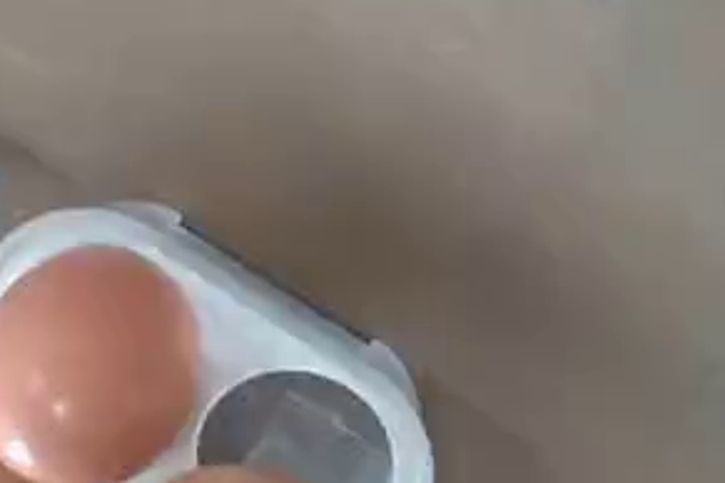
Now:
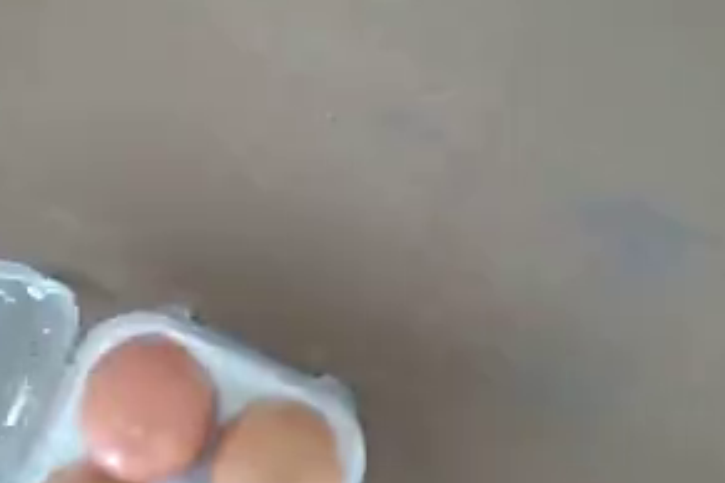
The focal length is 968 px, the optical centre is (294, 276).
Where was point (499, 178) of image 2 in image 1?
[695, 65]
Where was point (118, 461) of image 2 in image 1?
[23, 448]
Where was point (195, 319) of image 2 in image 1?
[186, 230]
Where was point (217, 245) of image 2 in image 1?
[233, 118]
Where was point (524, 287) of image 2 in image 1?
[703, 244]
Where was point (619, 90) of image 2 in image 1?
out of view
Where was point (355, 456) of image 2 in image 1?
[411, 482]
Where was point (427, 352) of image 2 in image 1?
[535, 324]
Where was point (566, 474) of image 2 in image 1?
out of view
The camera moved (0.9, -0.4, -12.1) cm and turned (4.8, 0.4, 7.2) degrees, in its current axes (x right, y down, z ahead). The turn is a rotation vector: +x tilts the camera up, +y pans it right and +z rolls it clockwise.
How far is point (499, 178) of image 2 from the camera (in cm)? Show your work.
Same point in image 1: (695, 65)
Lens distortion: small
Without the rotation = (695, 65) rotated by (-4.8, -0.4, -7.2) degrees = (657, 102)
Shift in x = 657 - 499 = 158 px
Pixels from centre = 657 - 294 = 363 px
Depth = (focal length * move right - pixels from centre * move ahead) / shift = (968 * 0.9 - 363 * (-12.1)) / 158 = (871.2 - (-4392.3)) / 158 = 5263.5 / 158 = 33.3 cm
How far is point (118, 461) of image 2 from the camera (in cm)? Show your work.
Same point in image 1: (23, 448)
Lens distortion: small
Without the rotation = (23, 448) rotated by (-4.8, -0.4, -7.2) degrees = (40, 567)
Shift in y = 567 - 461 = 106 px
Pixels from centre = 567 - 276 = 291 px
Depth = (focal length * move down - pixels from centre * move ahead) / shift = (968 * (-0.4) - 291 * (-12.1)) / 106 = (-387.2 - (-3521.1)) / 106 = 3133.9 / 106 = 29.6 cm
